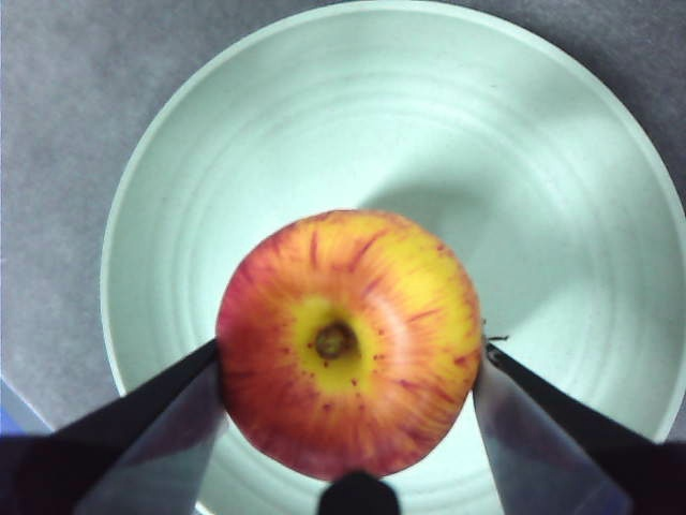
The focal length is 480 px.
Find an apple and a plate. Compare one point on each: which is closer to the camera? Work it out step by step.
Apple: pixel (348, 321), depth ≈ 11.3 cm
Plate: pixel (434, 113), depth ≈ 16.7 cm
Compare the depths: 11.3 < 16.7
Answer: apple
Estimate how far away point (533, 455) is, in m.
0.095
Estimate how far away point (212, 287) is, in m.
0.187
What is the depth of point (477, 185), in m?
0.169
